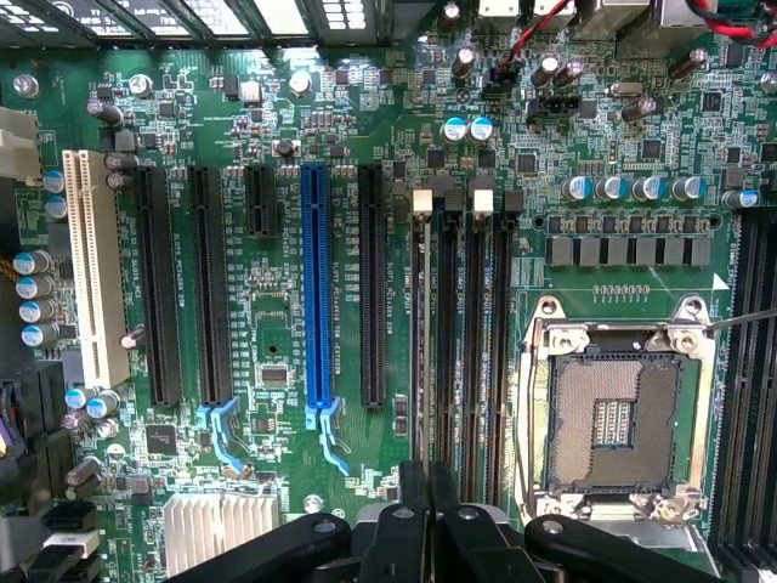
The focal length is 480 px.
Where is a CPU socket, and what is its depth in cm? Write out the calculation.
Location: (613, 419)
Edge pixels: (516, 408), (708, 420)
Size in the image = √((708 − 516)² + (420 − 408)²) = 192 px
True size ≈ 7.8 cm
Distance from the camera = focal length × true size / size in the image = 480 × 7.8 / 192 = 19.5 cm
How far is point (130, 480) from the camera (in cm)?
19.6
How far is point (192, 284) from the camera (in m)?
0.18
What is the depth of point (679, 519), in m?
0.19
